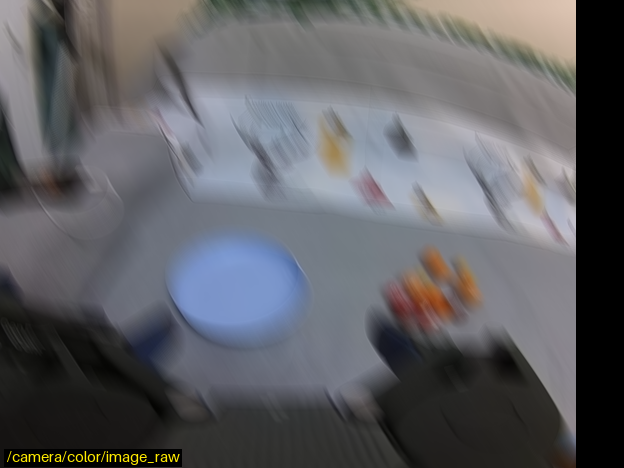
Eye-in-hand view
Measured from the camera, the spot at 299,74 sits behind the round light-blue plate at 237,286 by 22.1 centimeters.
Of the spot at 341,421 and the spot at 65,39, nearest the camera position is the spot at 341,421.
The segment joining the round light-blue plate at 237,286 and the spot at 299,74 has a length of 53.1 centimeters.
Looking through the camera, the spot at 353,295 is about 44.2 centimeters away.
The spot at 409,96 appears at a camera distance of 63.3 centimeters.
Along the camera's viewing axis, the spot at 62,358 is 6.1 centimeters out.
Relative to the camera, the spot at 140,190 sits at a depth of 49.7 centimeters.
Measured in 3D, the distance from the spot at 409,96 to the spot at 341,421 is 75.2 centimeters.
